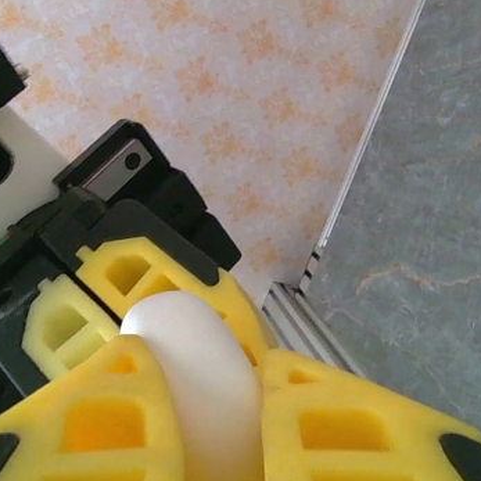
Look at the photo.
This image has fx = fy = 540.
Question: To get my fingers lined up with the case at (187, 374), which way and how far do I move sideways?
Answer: 0.006 m to the left.

